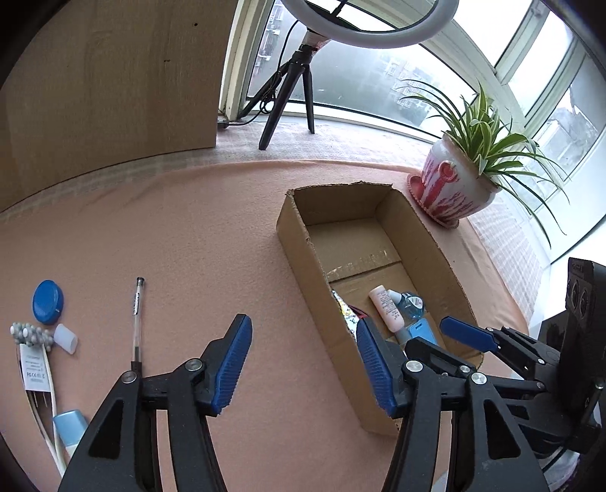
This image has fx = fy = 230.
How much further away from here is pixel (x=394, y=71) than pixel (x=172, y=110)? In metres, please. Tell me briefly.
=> Close to 0.201 metres.
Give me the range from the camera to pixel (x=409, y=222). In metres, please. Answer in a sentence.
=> The depth is 0.293 metres.
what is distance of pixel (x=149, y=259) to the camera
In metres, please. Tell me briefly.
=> 0.208 metres from the camera.
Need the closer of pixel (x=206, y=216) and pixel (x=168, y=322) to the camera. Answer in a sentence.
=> Pixel (x=168, y=322) is in front.
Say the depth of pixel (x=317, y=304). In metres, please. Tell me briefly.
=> Close to 0.216 metres.
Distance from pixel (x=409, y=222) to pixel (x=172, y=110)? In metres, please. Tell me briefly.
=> Close to 0.375 metres.
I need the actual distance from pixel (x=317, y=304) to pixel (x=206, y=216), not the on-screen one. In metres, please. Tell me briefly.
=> ~0.164 metres
